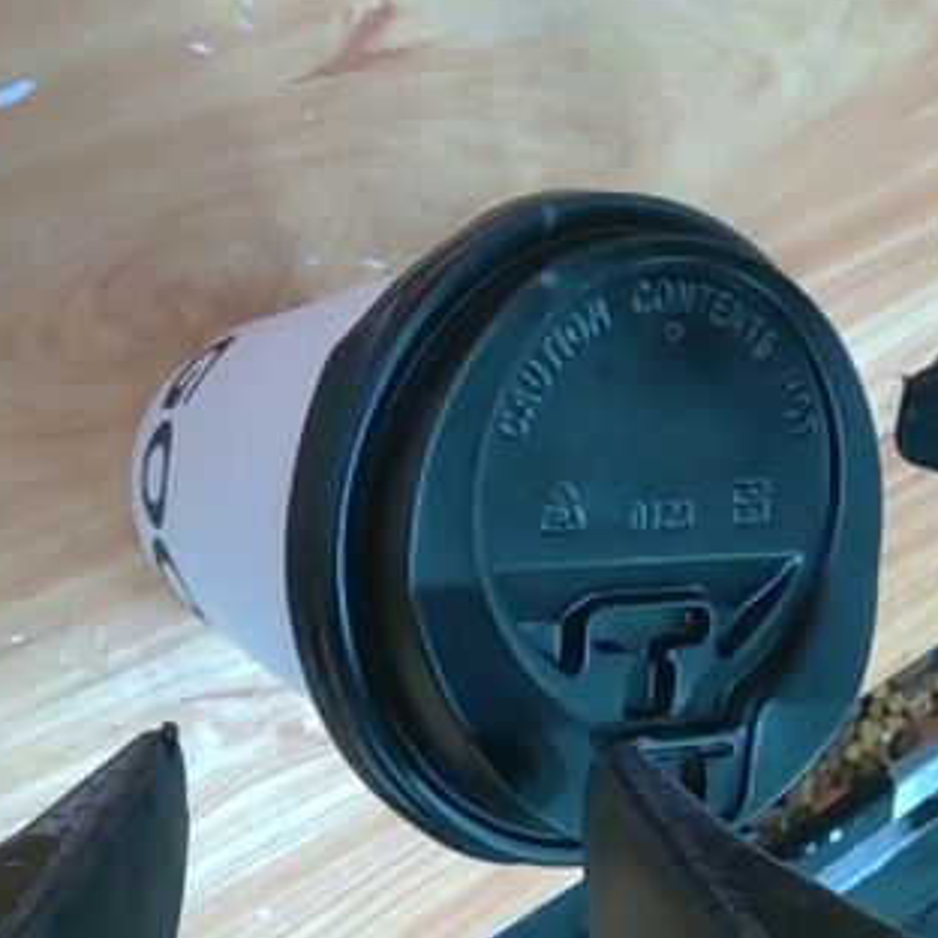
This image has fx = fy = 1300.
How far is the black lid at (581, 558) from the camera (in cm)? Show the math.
Actual size ≈ 8.4 cm
Endpoints: (565, 862), (602, 196)
Size in the image = √((602 - 565)² + (862 - 196)²) = 667 px
Depth = focal length × actual size / size in the image = 1300 × 8.4 / 667 = 16.4 cm
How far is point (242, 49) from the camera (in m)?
0.253
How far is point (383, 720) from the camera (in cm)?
15.6
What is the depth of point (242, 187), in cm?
25.8
